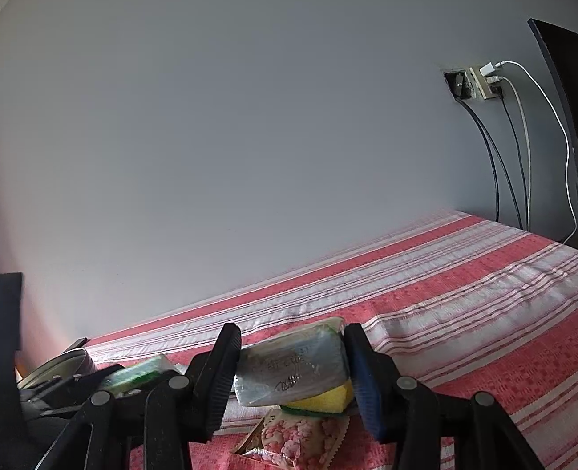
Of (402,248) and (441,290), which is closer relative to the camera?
(441,290)

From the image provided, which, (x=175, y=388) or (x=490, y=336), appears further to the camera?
(x=490, y=336)

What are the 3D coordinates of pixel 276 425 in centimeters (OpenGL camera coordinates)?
(-0.8, -12.0, -14.4)

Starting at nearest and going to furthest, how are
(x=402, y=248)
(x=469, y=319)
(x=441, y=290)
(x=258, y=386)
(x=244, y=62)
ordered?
1. (x=258, y=386)
2. (x=469, y=319)
3. (x=441, y=290)
4. (x=402, y=248)
5. (x=244, y=62)

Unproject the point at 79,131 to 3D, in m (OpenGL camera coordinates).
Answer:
(-0.522, 0.276, -0.507)

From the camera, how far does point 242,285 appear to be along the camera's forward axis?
56.0cm

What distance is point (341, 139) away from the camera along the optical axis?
49.9cm

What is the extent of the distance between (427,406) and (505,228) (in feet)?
1.328

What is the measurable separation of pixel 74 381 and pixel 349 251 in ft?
1.578

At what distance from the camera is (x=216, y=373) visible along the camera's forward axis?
0.078 m

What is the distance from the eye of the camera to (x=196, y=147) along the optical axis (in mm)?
511

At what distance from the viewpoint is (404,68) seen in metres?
0.466

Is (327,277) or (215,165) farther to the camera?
(215,165)

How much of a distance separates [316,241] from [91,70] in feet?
2.345

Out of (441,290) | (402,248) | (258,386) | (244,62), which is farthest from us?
(244,62)

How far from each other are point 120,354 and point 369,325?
467 millimetres

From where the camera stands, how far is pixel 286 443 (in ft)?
0.419

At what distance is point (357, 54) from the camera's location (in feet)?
1.527

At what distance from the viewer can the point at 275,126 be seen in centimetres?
49.9

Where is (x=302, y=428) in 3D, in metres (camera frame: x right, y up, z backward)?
(0.008, -0.115, -0.135)

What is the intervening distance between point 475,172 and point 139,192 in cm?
73.6

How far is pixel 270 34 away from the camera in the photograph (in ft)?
1.512

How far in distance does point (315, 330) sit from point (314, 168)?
0.442m
